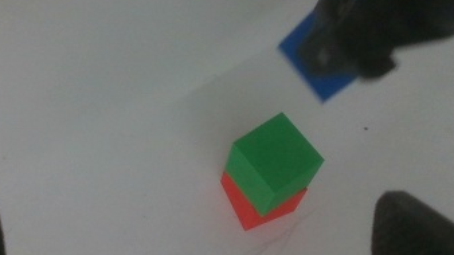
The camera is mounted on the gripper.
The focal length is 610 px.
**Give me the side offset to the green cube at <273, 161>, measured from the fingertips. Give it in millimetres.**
For the green cube at <273, 161>: 71 millimetres right.

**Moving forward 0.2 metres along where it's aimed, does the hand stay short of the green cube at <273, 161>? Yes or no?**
Yes

